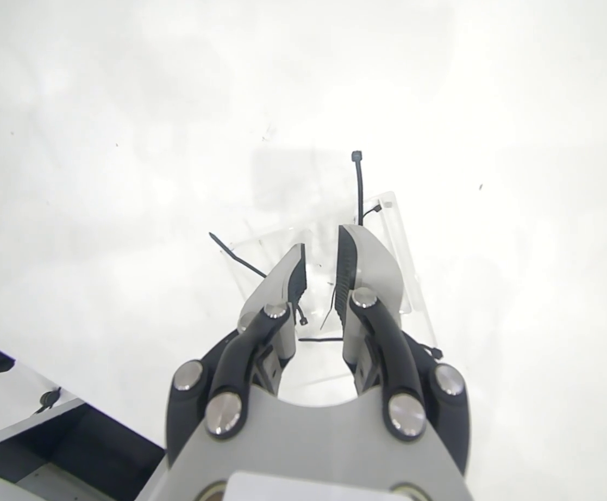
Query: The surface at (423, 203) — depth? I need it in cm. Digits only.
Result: 14.7
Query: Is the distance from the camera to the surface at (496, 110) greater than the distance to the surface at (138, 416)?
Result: No
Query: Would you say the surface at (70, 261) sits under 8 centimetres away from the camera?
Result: No
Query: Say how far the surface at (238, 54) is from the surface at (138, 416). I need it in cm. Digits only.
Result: 30.0
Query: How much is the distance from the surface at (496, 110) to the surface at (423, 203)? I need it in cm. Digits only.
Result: 6.3
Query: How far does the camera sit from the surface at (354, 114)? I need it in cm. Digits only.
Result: 14.0
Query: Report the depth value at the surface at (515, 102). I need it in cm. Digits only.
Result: 12.5
